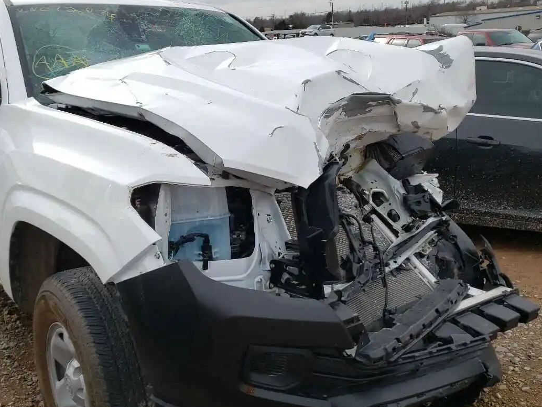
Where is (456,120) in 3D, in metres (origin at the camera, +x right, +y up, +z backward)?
(0.87, 0.39, -3.11)

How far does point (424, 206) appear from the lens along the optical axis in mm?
3113

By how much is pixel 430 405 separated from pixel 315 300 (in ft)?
2.93

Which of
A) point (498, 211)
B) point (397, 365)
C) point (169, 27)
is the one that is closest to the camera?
point (397, 365)

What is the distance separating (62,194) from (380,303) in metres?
1.25

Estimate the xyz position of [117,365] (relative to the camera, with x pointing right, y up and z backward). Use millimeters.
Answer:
(-514, -542, -2085)

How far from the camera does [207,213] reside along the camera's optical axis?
7.13 feet

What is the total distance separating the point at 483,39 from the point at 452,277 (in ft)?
43.7

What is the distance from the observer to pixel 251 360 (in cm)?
192

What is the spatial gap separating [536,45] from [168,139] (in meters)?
12.3

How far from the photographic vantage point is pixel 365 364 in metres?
1.99

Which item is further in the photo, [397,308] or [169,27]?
[169,27]

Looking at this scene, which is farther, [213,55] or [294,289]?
[213,55]

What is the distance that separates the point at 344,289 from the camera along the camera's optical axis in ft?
7.56

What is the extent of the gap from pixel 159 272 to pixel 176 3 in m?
2.55

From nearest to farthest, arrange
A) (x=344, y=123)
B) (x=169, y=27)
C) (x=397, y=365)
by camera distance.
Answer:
(x=397, y=365) → (x=344, y=123) → (x=169, y=27)

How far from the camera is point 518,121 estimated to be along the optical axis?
5057 mm

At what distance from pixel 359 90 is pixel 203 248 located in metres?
0.93

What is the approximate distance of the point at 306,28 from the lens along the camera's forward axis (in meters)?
39.2

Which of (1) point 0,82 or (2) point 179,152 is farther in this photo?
(1) point 0,82

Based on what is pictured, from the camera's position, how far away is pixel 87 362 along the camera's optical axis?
2109 mm

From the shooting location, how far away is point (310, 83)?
246 centimetres

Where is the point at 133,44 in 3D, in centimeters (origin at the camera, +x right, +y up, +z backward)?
(-71, 82, -330)
